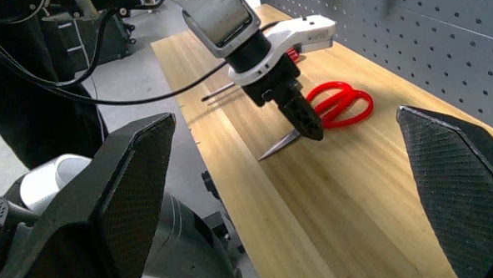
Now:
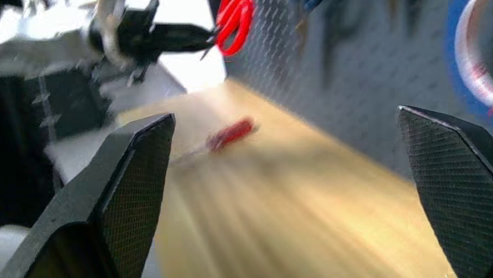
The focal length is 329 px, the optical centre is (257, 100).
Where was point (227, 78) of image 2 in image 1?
[263, 3]
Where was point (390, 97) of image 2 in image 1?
[474, 23]
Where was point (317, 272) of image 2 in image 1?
[385, 199]
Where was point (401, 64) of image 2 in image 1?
out of view
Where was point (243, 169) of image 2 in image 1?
hidden
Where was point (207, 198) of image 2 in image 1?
[261, 125]
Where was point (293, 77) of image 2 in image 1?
[348, 0]
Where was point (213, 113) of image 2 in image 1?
hidden
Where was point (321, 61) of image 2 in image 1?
out of view
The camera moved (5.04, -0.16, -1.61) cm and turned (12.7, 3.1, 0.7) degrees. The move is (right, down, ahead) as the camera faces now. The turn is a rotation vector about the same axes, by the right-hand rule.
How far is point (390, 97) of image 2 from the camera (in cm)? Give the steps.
Match in image 1: (474, 23)
Lens distortion: small
With the camera's turn undone = (474, 23) rotated by (-12.7, -3.1, -0.7) degrees = (444, 96)
Shift in x = 444 - 390 = 54 px
Pixels from centre = 444 - 257 = 187 px
Depth = (focal length × move right - pixels from centre × move ahead) / shift = (329 × 5.04 - 187 × (-1.61)) / 54 = (1658.16 - (-301.07)) / 54 = 1959.23 / 54 = 36.3 cm
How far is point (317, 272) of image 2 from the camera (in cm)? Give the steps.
Match in image 1: (385, 199)
Lens distortion: small
With the camera's turn undone = (385, 199) rotated by (-12.7, -3.1, -0.7) degrees = (378, 281)
Shift in x = 378 - 317 = 61 px
Pixels from centre = 378 - 257 = 121 px
Depth = (focal length × move right - pixels from centre × move ahead) / shift = (329 × 5.04 - 121 × (-1.61)) / 61 = (1658.16 - (-194.81)) / 61 = 1852.97 / 61 = 30.4 cm
